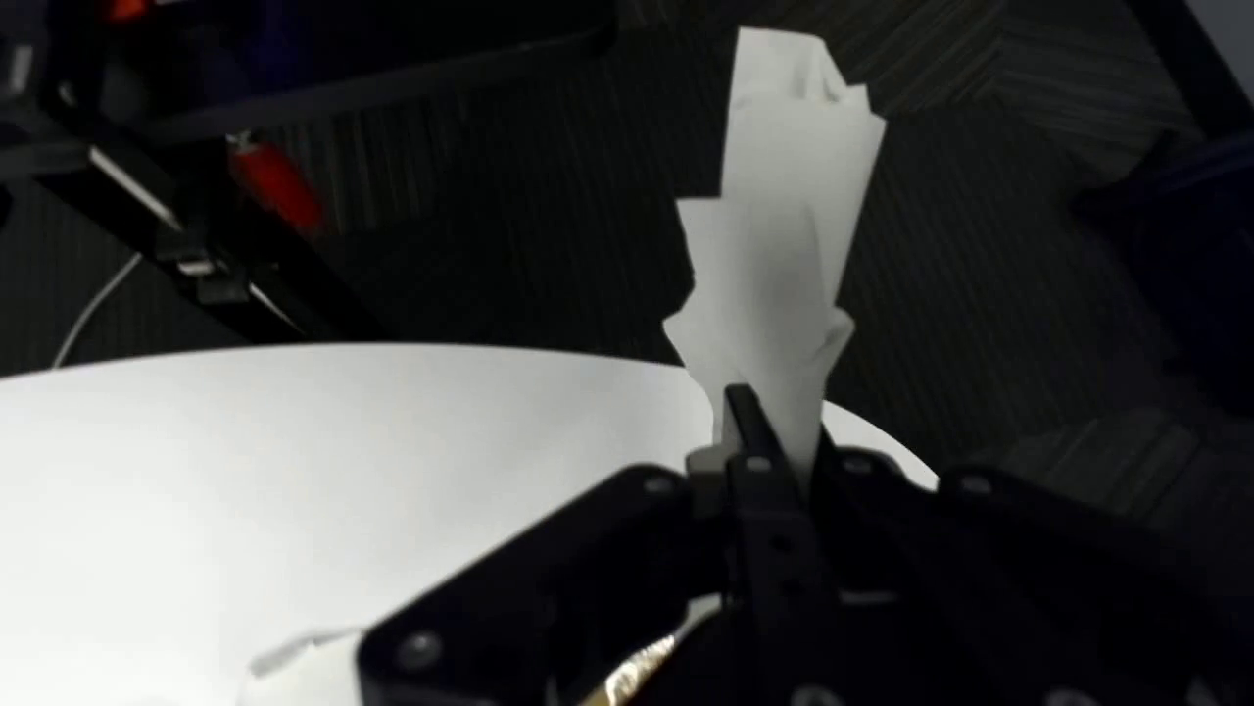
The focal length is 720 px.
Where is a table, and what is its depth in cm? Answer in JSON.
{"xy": [295, 471], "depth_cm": 36.6}
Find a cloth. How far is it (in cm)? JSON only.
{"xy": [769, 265], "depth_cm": 16.0}
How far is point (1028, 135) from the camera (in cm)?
152.6
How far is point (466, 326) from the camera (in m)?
1.338
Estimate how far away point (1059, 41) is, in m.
1.605
